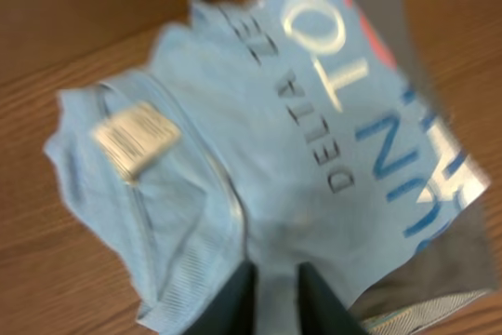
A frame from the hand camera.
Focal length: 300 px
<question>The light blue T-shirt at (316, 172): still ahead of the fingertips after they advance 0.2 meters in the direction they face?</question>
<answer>no</answer>
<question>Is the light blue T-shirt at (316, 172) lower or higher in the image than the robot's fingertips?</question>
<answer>higher</answer>
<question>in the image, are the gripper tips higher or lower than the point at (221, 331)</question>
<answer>higher</answer>
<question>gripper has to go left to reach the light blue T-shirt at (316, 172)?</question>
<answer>no</answer>
